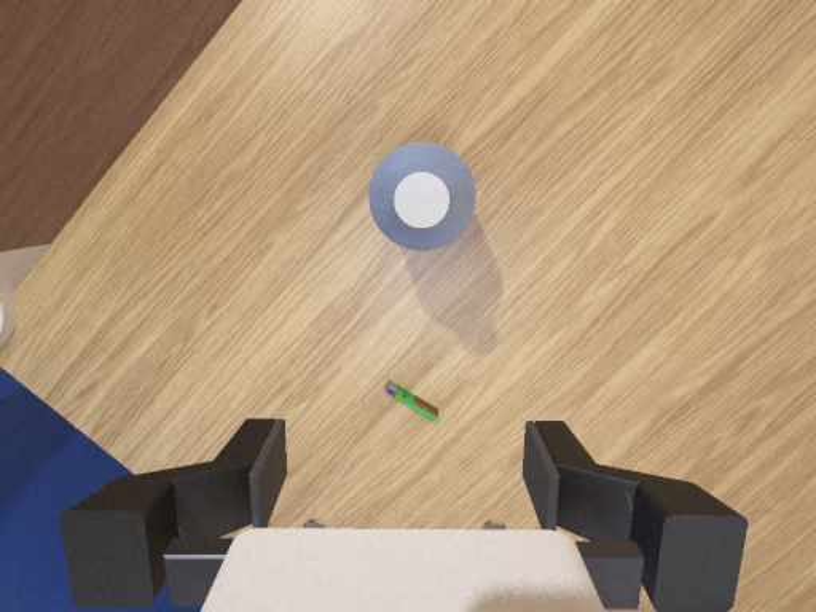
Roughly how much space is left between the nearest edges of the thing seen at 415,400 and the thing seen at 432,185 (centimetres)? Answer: 14.2
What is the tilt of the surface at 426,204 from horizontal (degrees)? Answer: 0
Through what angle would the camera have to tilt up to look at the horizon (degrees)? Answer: 78
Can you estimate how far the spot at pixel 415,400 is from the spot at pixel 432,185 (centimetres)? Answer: 27.3
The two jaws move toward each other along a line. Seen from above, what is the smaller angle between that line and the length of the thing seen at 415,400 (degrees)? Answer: 31
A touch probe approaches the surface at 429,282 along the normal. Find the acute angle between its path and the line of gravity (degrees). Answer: 0
